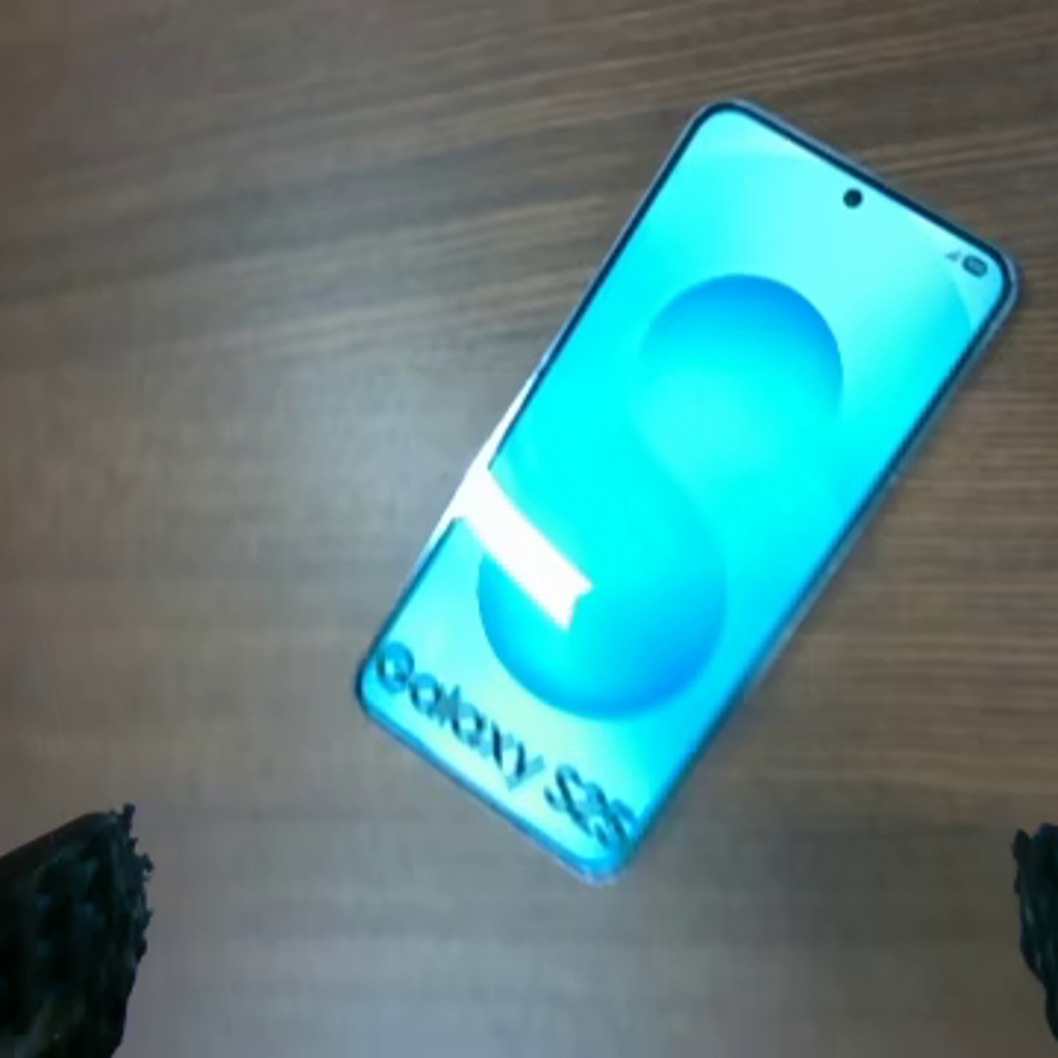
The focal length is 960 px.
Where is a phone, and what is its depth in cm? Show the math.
Location: (794, 307)
Edge pixels: (462, 784), (874, 180)
Span in the image = √((874 − 462)² + (784 − 180)²) = 731 px
Real span ≈ 14.8 cm
Distance = focal length × real span / span in the image = 960 × 14.8 / 731 = 19.4 cm
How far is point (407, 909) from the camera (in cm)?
21.8
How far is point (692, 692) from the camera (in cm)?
19.3
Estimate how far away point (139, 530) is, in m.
0.225
